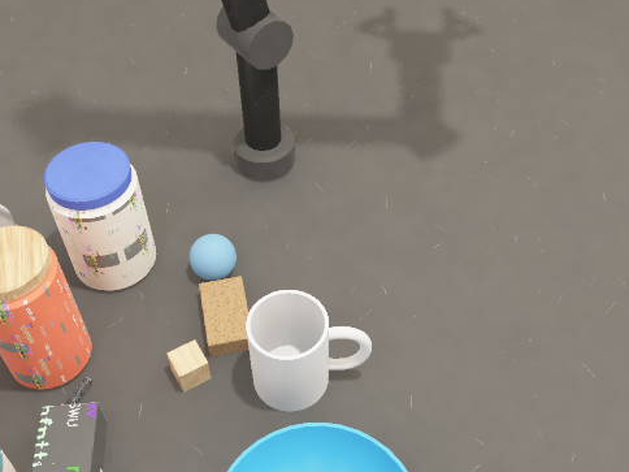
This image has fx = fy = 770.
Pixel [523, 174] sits 0.856 metres from the camera.
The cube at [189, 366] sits 0.675 metres from the camera.
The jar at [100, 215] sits 0.674 metres from the camera.
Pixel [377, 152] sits 0.881 metres from the camera.
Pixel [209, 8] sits 1.069 metres from the camera.
